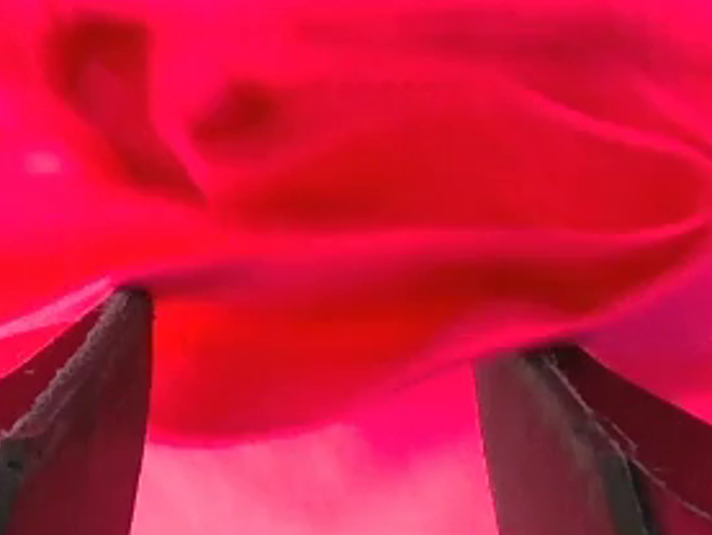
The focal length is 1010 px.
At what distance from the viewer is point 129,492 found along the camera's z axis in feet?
0.445

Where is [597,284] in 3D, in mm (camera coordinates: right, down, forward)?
(32, 2, 136)

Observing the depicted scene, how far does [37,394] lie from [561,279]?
0.070m

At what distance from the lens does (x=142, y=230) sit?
157 millimetres

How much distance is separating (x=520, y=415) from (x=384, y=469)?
2.29 inches

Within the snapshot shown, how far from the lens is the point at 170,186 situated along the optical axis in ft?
0.517

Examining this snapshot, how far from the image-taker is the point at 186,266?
152 millimetres

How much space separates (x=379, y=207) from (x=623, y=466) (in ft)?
0.220

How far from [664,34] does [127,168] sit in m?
0.084

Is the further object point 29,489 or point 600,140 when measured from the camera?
point 600,140

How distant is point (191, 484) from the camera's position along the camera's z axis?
0.615 feet

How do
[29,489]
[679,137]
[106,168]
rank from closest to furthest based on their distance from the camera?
1. [29,489]
2. [679,137]
3. [106,168]

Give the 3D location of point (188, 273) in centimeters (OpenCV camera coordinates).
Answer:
(-2.5, 0.1, 15.3)

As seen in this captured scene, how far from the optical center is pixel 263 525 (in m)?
0.185

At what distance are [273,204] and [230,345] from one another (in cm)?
2.4

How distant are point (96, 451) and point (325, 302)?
0.147 feet

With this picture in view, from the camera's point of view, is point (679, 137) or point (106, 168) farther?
point (106, 168)

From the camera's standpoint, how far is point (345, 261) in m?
0.144

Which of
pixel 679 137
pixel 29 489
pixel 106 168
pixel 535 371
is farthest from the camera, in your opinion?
pixel 106 168

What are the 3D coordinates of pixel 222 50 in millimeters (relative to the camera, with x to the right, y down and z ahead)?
(-21, -33, 152)

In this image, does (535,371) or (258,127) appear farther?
(258,127)

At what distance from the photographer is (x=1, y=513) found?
0.269 ft

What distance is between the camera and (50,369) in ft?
0.369
